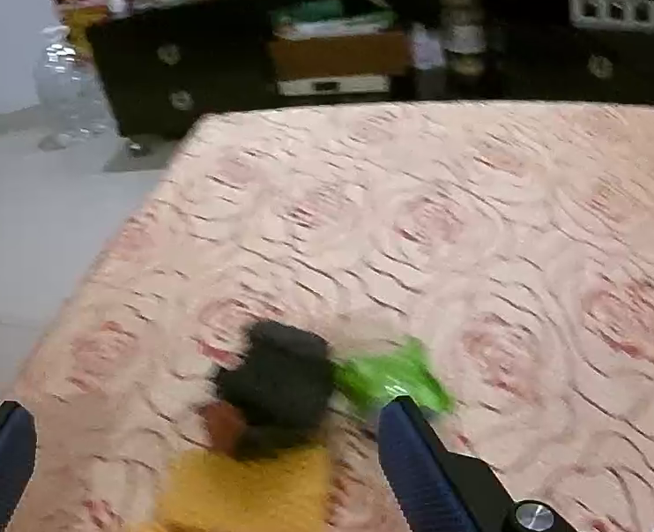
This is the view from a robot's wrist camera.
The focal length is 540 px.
Q: Which one is less deep in the scene, pixel <215, 48> or pixel <129, 246>?
A: Pixel <129, 246>
Q: If you measured straight from pixel <26, 45> to pixel <403, 439> with a ruler, what would you get?
A: 2.33 meters
Q: Report the depth value at pixel <168, 240>.
A: 0.45 meters
Q: How much is the distance from pixel <159, 117> to pixel <498, 67>?
A: 0.95 meters
Q: How far does the camera sit from pixel <26, 45>?
A: 1.85 meters
